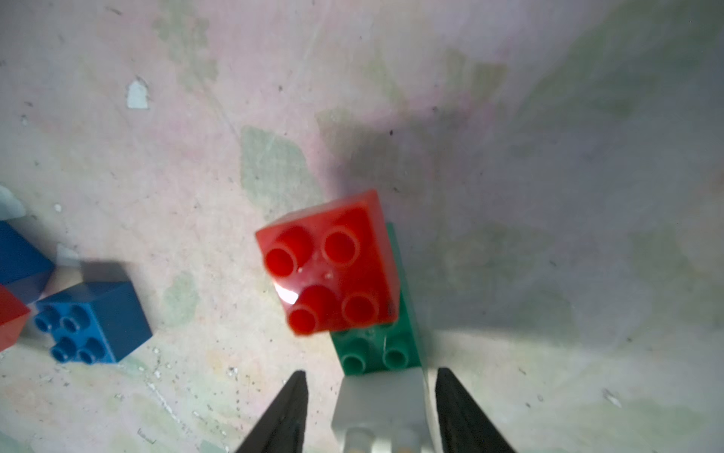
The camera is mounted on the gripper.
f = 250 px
From the end effector fingertips to the green brick seen at (x=376, y=353) it is 9 millimetres.
The horizontal and vertical correction to target the red brick seen at (x=333, y=266) is 10 millimetres left and 46 millimetres up.
Seen from the camera, the red brick seen at (x=333, y=266) lies at a depth of 75 millimetres.
